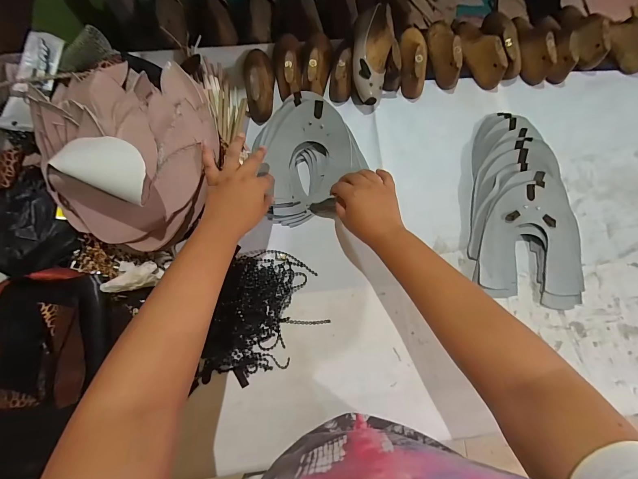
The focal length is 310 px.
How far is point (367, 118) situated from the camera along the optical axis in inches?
21.24

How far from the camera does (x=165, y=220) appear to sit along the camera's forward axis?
410 millimetres

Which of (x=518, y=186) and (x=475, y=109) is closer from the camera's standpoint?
(x=518, y=186)

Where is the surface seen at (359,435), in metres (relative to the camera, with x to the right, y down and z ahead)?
(0.039, 0.191, 0.302)

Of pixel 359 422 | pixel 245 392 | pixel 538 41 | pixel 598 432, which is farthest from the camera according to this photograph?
pixel 538 41

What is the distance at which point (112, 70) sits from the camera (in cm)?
38.5

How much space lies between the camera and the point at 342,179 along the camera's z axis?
0.456 meters

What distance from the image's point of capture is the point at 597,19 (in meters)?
0.551

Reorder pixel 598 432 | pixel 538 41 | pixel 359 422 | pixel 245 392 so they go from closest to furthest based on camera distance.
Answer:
pixel 598 432
pixel 359 422
pixel 245 392
pixel 538 41

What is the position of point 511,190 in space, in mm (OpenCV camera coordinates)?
(302, -76, 483)

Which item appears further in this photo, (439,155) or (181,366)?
(439,155)

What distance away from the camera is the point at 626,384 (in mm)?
440

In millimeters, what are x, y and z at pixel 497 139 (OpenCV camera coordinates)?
(294, -165, 510)

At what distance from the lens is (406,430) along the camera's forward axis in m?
0.329

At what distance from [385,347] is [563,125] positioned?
19.51 inches

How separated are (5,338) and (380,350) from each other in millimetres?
518

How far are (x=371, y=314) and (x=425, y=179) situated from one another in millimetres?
246

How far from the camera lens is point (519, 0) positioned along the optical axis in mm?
788

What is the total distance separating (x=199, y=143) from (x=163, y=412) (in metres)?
0.307

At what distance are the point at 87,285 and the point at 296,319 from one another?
286 mm

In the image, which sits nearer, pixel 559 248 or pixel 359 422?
pixel 359 422

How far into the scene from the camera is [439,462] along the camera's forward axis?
22.4cm

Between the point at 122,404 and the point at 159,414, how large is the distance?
29 millimetres
